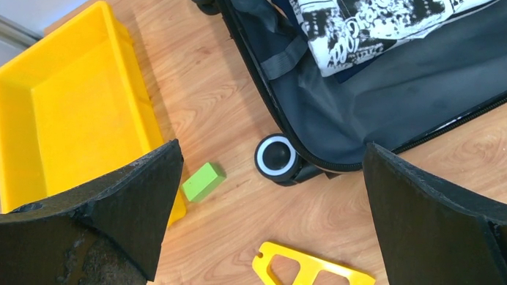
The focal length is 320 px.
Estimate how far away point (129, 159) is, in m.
0.466
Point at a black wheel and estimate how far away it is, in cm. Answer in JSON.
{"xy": [281, 164], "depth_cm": 34.3}
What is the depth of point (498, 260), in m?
0.061
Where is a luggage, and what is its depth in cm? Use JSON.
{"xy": [447, 76], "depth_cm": 31.8}
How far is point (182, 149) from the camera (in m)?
0.445
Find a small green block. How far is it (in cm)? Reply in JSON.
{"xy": [208, 178], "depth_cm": 39.4}
